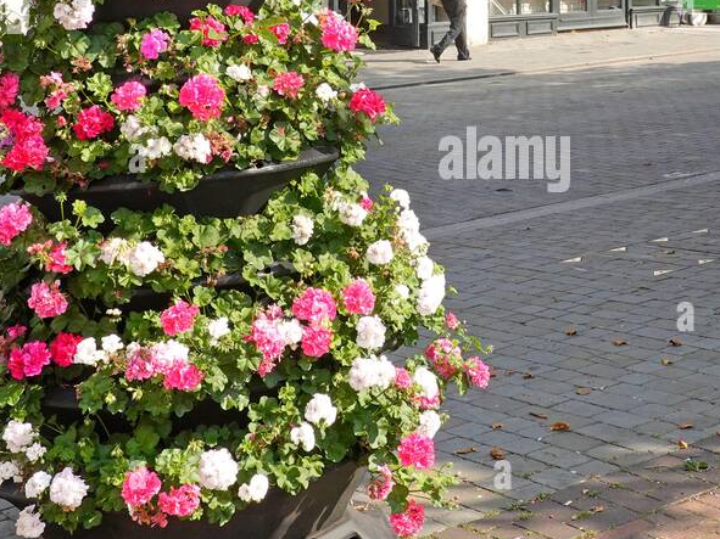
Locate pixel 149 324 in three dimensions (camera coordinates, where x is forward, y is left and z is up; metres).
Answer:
(4.66, 0.58, -0.15)

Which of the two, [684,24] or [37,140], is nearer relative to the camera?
[37,140]

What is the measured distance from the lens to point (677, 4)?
3315 cm

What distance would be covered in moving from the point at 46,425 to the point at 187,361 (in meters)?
0.51

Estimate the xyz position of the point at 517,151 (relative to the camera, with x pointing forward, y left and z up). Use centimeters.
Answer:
(1530, -147, 111)

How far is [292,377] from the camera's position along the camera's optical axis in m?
4.79

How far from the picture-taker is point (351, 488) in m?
5.16

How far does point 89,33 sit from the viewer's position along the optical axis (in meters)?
4.62

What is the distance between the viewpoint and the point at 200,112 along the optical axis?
452cm

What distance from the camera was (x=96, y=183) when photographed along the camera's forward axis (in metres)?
4.66

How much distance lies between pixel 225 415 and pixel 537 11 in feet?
87.5

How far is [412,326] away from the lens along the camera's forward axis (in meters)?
5.04

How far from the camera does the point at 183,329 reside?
15.1 ft

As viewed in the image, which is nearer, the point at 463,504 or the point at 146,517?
the point at 146,517

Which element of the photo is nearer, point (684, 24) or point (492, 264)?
point (492, 264)

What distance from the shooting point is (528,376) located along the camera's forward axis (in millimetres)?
7727

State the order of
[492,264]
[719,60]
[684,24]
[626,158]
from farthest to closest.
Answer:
1. [684,24]
2. [719,60]
3. [626,158]
4. [492,264]

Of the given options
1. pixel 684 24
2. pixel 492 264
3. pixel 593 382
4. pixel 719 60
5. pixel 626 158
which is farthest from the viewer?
pixel 684 24

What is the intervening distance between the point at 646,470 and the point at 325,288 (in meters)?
1.99

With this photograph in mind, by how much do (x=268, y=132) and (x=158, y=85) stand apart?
0.33 metres

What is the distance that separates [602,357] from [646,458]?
165cm

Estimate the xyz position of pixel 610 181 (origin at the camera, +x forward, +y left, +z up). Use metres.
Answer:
(13.49, -2.08, 0.73)

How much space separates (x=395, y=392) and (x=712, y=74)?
1872cm
